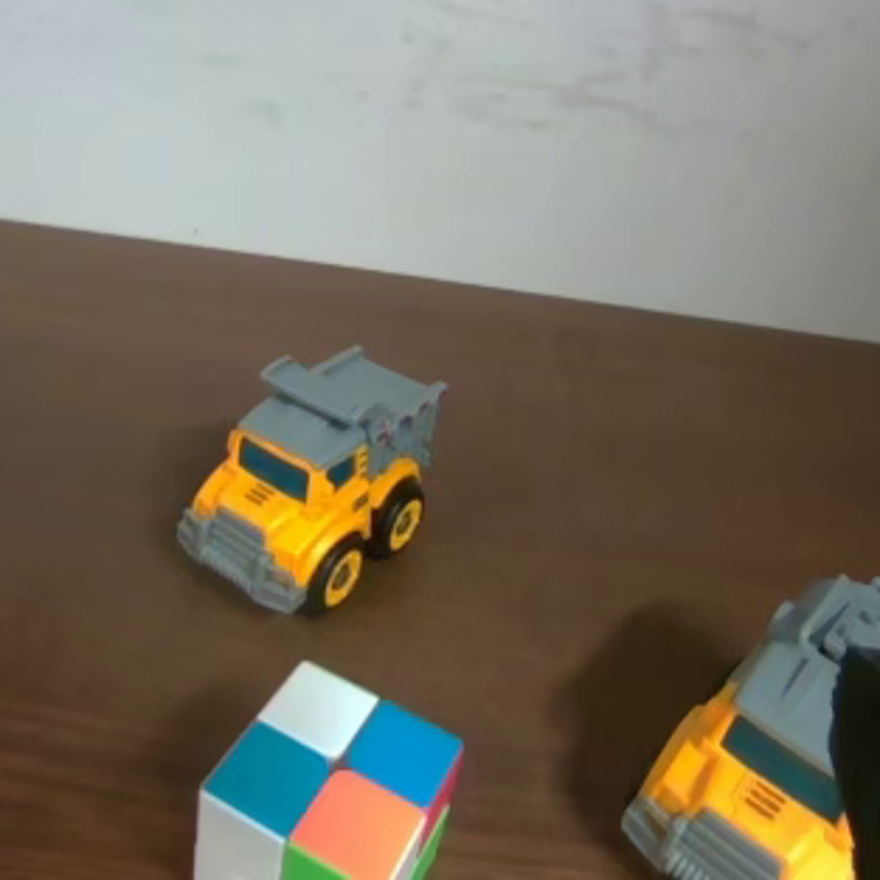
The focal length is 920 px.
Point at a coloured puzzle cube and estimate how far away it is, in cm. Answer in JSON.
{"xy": [330, 785], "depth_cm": 22.1}
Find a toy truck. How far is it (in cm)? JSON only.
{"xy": [310, 501], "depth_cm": 31.8}
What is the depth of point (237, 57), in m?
0.571
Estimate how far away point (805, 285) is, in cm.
61.4
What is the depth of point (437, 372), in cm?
50.7
